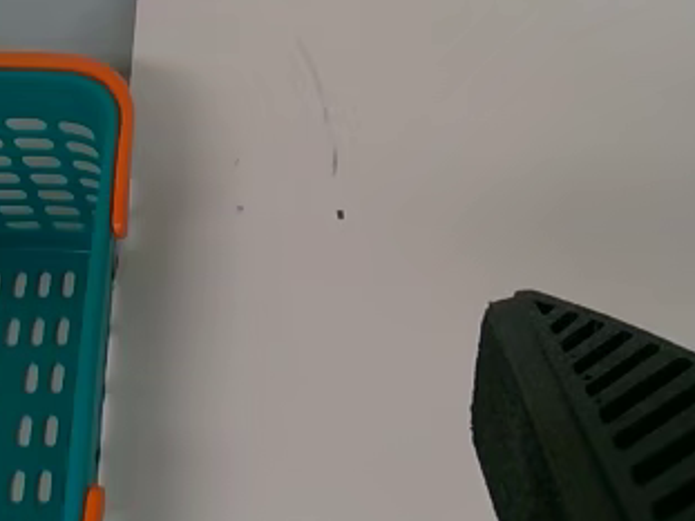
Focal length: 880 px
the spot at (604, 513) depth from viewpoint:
84mm
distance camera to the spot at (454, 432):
447mm
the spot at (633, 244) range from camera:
496mm
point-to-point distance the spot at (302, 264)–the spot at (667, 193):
213mm
